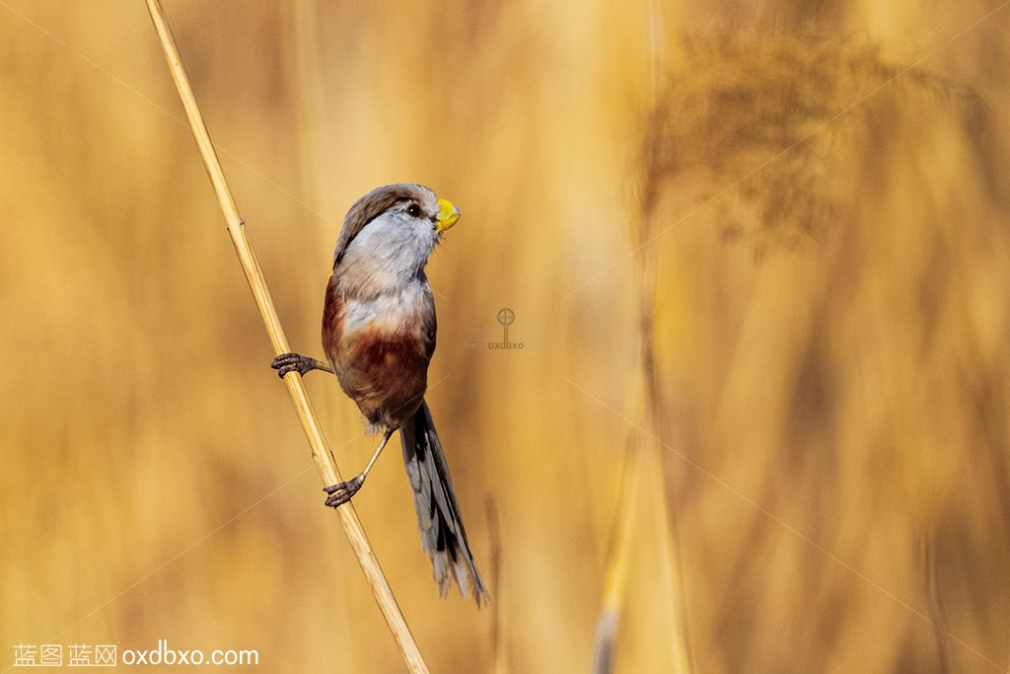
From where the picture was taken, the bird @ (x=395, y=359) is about 54.4 cm away.
